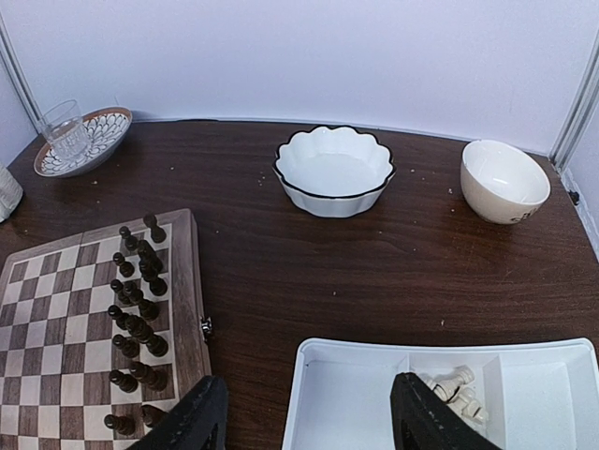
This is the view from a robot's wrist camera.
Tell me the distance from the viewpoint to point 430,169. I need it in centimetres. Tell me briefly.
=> The distance between the lens and point 430,169 is 41.4 cm.
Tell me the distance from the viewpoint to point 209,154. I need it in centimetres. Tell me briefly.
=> The depth of point 209,154 is 45.1 cm.
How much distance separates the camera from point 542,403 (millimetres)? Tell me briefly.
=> Point 542,403 sits 196 mm from the camera.
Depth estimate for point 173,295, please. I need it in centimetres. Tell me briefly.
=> The distance between the lens and point 173,295 is 26.8 cm.
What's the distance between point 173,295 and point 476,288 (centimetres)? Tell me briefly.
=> The distance of point 173,295 from point 476,288 is about 29.7 cm.
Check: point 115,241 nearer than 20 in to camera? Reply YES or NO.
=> YES
